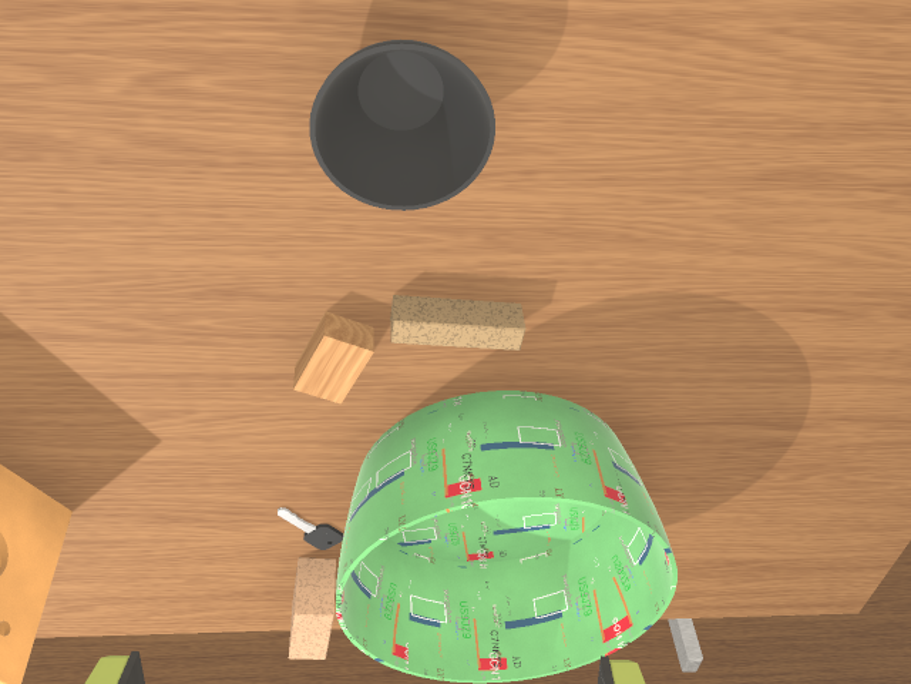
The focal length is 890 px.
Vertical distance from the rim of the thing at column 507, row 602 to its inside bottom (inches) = 3
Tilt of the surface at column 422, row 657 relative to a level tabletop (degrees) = 87
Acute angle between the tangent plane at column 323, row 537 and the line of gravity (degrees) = 89
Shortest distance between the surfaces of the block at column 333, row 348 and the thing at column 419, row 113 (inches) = 4
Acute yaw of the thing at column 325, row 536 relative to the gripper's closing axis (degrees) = 52
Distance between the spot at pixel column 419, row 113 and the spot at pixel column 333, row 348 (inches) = 6
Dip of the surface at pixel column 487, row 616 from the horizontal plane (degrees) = 82
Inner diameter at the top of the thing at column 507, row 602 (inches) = 8
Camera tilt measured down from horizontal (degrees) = 47
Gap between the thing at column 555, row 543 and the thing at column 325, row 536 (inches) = 1
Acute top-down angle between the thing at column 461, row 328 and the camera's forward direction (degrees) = 77
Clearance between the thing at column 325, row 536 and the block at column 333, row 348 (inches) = 5
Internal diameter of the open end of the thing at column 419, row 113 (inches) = 3
